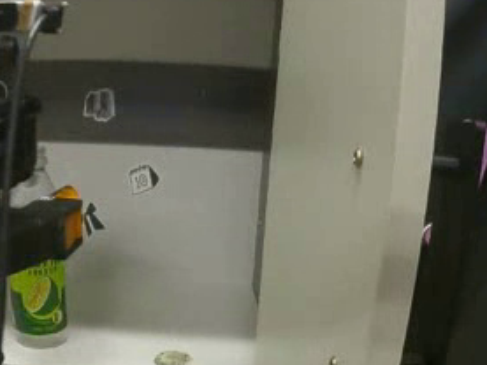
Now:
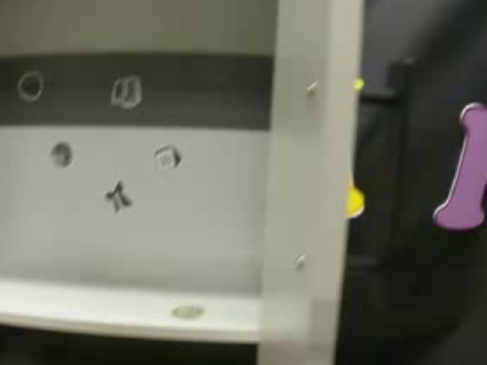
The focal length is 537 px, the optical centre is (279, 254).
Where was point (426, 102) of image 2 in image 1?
hidden
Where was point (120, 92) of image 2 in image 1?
[92, 105]
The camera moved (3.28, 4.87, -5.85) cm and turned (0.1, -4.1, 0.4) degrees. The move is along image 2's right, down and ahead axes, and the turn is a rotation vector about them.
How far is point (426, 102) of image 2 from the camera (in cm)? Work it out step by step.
Same point in image 1: hidden, so can't triangulate
Estimated depth ~ 104.1 cm
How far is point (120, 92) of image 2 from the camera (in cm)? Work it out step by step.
Same point in image 1: (92, 105)
Lens distortion: too large to triangulate
Estimated depth ~ 69.9 cm
